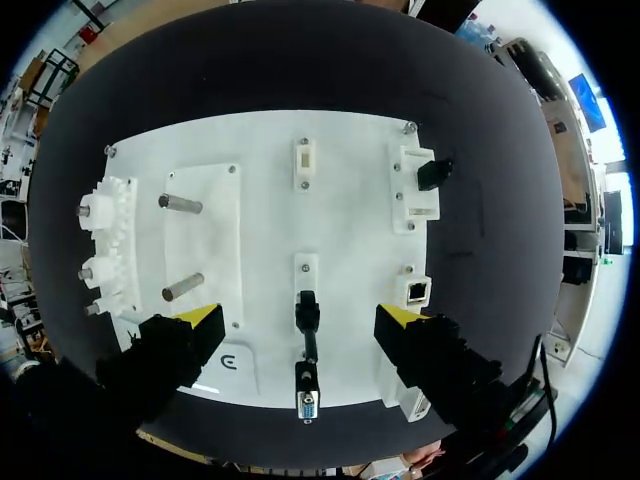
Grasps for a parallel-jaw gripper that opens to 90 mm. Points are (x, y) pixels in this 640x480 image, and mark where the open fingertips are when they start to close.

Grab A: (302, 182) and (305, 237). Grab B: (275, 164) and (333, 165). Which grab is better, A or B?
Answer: B

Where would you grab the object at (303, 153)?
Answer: [[279, 165], [329, 165]]

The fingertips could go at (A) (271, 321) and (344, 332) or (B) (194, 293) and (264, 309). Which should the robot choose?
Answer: A

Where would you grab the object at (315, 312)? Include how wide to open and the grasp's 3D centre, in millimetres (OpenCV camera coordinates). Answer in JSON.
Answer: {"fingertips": [[278, 318], [338, 316]], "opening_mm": 31, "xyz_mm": [0, 44, 104]}

